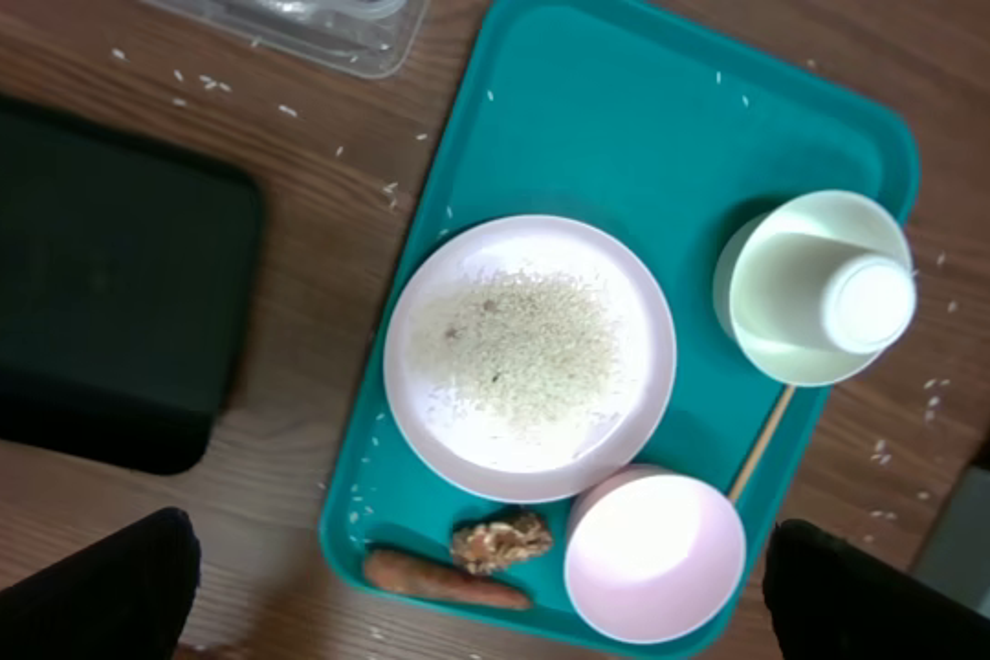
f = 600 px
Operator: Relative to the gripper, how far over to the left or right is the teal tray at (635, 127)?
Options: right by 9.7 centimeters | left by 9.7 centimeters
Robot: right by 9.7 centimeters
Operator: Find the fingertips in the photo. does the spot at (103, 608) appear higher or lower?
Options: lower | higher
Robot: lower
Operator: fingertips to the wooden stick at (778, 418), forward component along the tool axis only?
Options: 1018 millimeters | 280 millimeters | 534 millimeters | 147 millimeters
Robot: 280 millimeters
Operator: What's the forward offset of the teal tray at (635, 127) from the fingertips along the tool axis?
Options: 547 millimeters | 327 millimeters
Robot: 327 millimeters
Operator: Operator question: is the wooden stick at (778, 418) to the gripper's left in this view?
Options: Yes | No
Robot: No
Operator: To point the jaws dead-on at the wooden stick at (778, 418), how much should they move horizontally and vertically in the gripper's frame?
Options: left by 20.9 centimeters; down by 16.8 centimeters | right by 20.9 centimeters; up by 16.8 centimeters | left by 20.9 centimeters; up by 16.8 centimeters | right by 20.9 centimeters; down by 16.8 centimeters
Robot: right by 20.9 centimeters; down by 16.8 centimeters
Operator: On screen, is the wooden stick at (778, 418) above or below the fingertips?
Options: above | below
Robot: above
